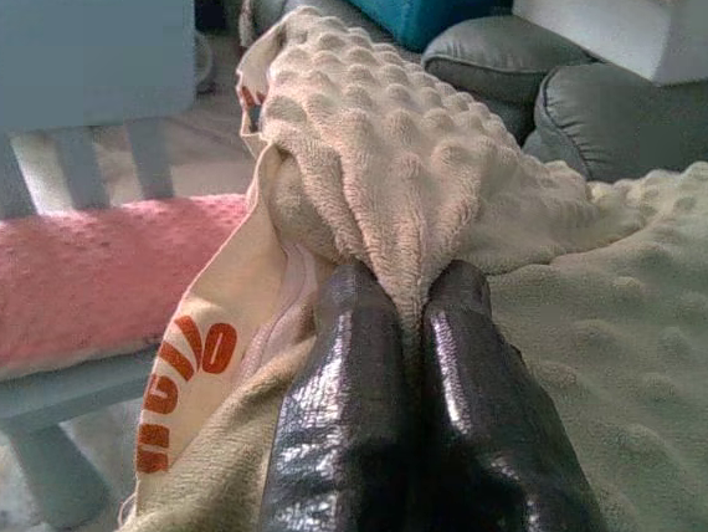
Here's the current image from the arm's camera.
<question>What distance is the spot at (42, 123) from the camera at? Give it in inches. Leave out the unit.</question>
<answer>26.3</answer>
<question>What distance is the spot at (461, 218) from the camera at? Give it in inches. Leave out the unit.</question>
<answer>4.1</answer>
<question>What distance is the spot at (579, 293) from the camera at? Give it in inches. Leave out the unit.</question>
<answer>4.6</answer>
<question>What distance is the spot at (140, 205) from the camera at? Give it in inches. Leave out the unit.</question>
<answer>28.3</answer>
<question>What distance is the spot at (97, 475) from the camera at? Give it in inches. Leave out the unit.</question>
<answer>31.8</answer>
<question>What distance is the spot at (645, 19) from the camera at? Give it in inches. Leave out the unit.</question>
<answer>25.9</answer>
